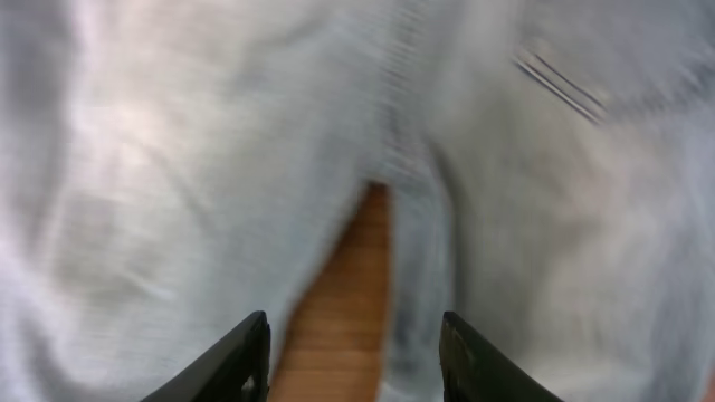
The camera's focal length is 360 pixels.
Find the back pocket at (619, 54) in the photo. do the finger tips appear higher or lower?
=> lower
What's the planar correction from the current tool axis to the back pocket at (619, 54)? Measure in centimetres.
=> right: 15.2 cm / up: 5.8 cm
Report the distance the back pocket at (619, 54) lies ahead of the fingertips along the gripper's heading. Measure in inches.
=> 6.1 in
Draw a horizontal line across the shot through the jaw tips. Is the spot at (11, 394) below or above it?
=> below
